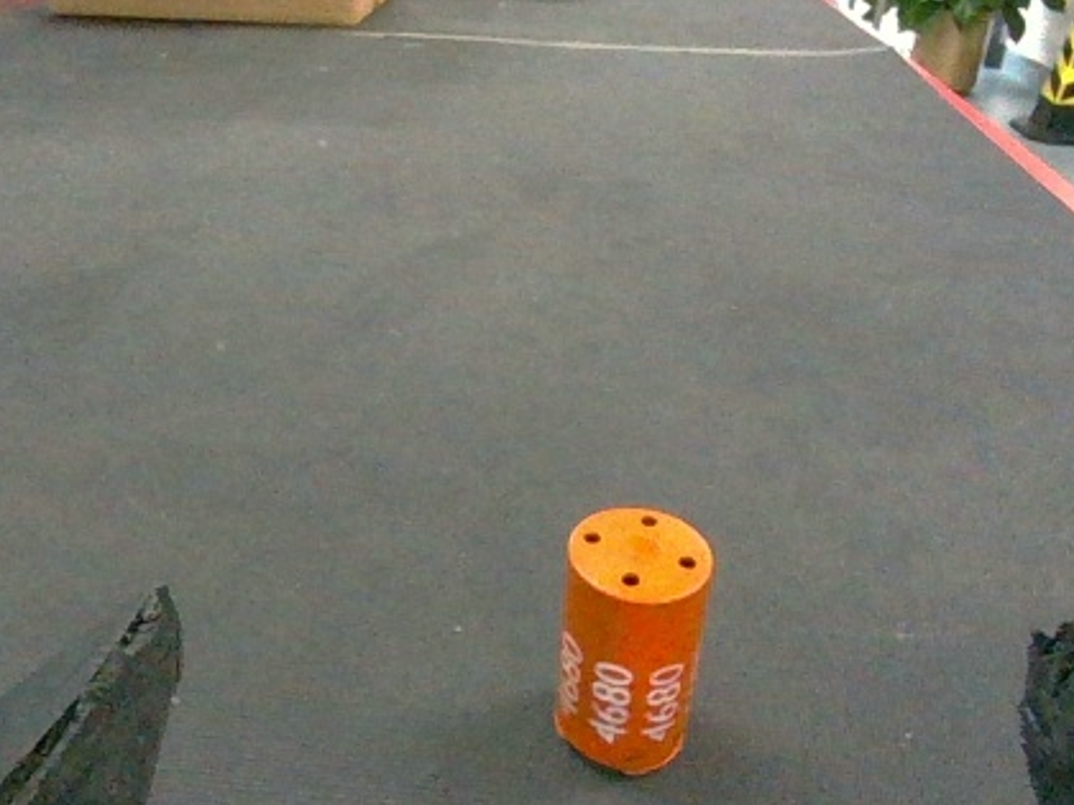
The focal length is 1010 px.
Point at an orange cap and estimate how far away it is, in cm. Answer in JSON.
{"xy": [632, 637], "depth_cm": 30.7}
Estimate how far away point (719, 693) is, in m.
0.371
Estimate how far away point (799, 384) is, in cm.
57.8
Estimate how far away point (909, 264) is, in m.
0.742
